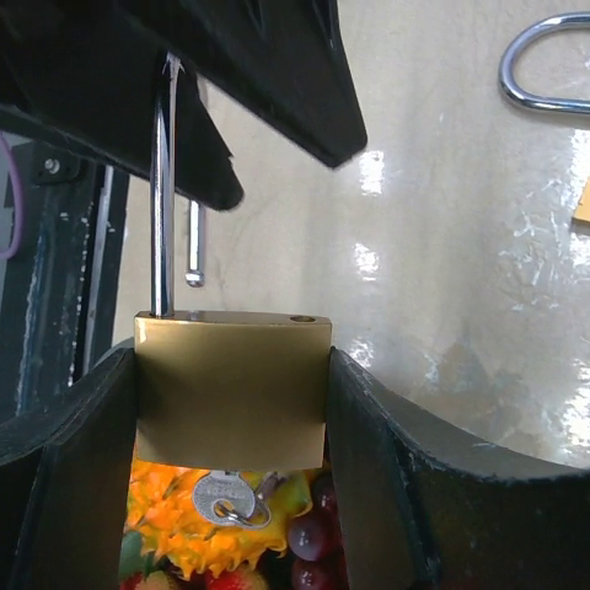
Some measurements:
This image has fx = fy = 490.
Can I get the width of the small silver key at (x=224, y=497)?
0.8 inches
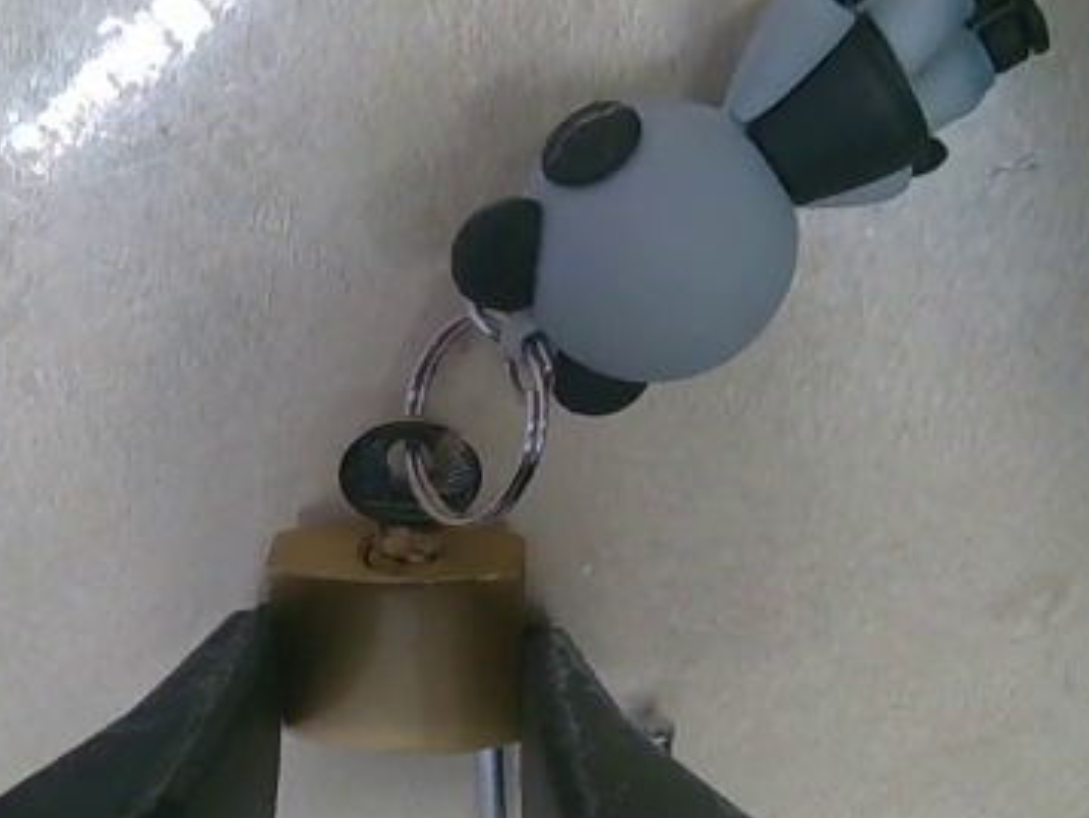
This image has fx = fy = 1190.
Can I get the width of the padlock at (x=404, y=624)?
1.1 inches
